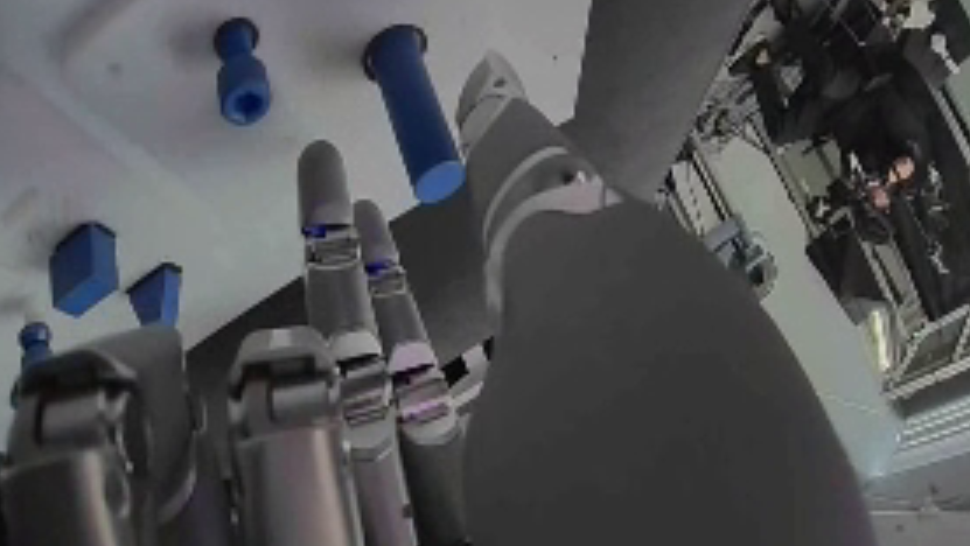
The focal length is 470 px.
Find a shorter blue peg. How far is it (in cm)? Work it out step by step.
Position in the image: (236, 71)
Edge pixels: (239, 18), (246, 123)
Apparent size = √((246 − 239)² + (123 − 18)²) = 105 px
Real size ≈ 2.3 cm
Depth = focal length × real size ÷ apparent size = 470 × 2.3 ÷ 105 = 10.3 cm
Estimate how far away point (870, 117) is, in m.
2.08
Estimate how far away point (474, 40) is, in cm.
16.2
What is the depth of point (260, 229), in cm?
18.2
